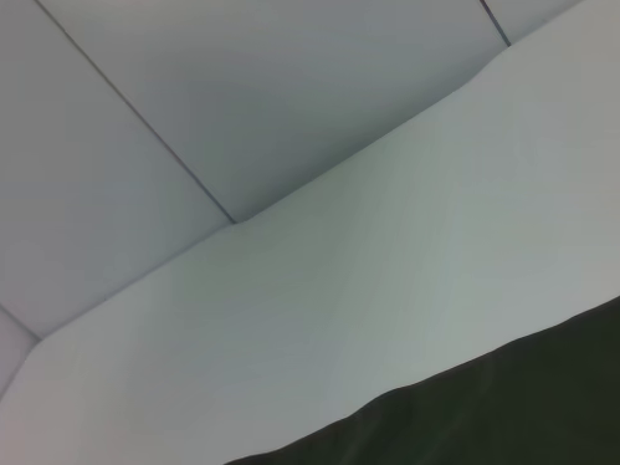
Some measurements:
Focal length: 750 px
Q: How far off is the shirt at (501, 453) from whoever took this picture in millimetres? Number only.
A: 414
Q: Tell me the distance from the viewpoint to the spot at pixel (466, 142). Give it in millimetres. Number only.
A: 746
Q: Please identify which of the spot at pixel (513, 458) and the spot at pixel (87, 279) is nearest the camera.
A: spot at pixel (513, 458)
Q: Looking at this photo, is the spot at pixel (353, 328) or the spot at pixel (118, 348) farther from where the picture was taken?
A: spot at pixel (118, 348)
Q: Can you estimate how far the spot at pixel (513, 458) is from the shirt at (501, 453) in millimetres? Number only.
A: 9
